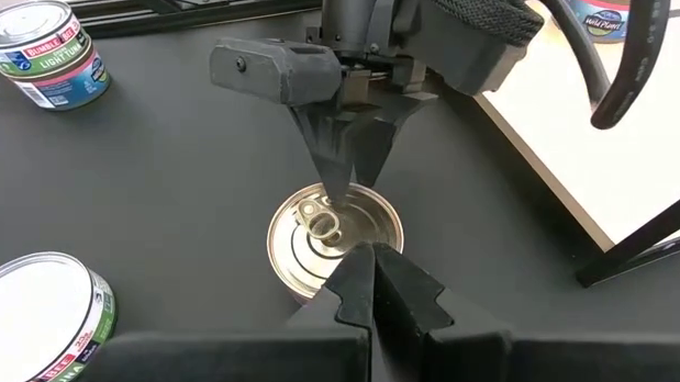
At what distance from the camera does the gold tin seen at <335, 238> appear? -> approximately 23 centimetres
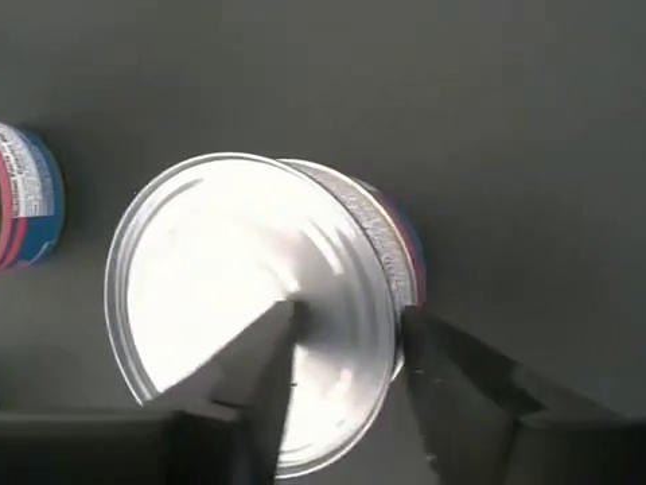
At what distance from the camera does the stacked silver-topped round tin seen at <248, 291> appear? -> approximately 11 centimetres
